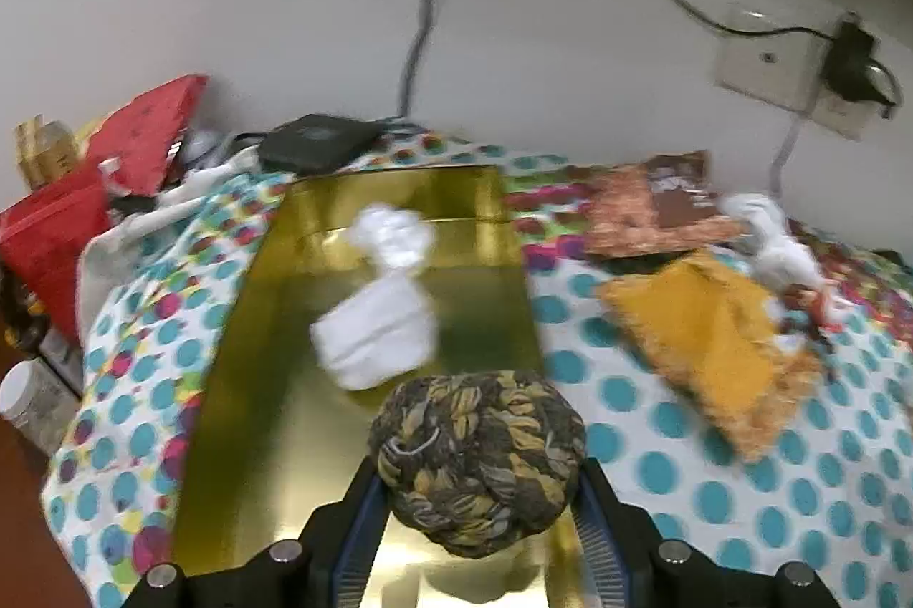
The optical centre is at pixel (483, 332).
With axes x forward, y left, z up, give the vector in m that goes from the camera to the braided brown-and-yellow ball.
(0.100, 0.000, -0.026)
